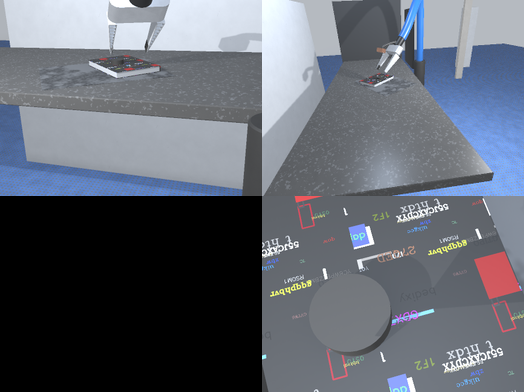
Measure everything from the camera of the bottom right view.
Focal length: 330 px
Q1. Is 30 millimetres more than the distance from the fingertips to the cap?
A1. no

